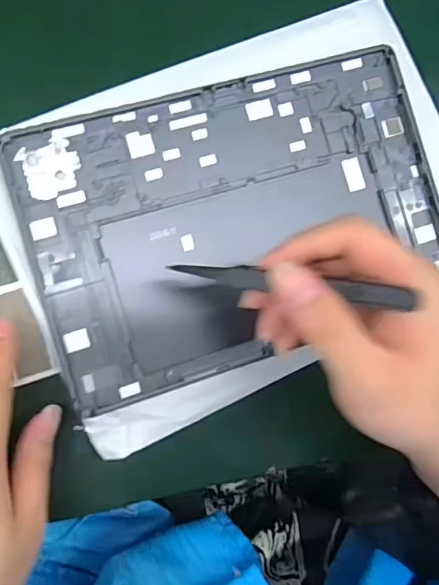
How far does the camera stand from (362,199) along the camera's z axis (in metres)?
0.32

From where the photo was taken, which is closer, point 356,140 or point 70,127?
point 70,127

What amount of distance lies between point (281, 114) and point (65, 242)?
0.16 meters

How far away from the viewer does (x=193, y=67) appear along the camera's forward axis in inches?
11.60

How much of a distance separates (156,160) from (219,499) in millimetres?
261

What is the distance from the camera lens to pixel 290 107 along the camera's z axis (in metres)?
0.31

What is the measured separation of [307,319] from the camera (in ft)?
0.68

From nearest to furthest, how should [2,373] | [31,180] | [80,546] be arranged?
[2,373], [31,180], [80,546]

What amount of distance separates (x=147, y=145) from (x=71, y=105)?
1.94 inches

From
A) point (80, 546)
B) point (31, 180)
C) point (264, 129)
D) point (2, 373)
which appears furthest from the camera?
point (80, 546)

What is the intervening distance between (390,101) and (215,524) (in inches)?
11.36

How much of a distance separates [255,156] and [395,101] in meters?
0.10

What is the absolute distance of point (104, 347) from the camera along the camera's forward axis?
28.2cm

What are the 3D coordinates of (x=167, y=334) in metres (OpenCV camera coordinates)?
(-0.031, 0.024, 0.289)

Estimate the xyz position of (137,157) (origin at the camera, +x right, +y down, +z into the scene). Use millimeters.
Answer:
(-49, -81, 289)

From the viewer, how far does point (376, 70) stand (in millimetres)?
324

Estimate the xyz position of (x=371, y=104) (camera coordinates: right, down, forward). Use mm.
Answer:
(98, -122, 324)

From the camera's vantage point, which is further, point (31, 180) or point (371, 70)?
point (371, 70)

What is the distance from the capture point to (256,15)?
30.3cm

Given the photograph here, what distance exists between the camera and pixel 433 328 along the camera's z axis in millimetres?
209

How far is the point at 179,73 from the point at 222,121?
1.53 inches

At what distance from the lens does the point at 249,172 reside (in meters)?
0.30

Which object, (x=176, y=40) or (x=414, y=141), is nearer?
(x=176, y=40)
